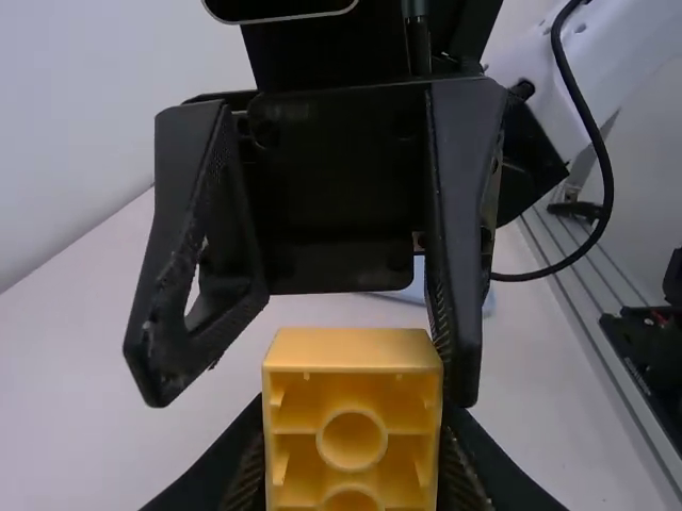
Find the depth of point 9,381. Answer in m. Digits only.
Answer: 0.354
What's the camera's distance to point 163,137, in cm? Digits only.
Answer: 10.5
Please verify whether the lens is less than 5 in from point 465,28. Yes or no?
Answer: No
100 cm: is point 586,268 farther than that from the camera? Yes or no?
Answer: No
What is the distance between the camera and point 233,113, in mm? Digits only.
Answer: 132
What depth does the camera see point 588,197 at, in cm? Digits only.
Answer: 84.8
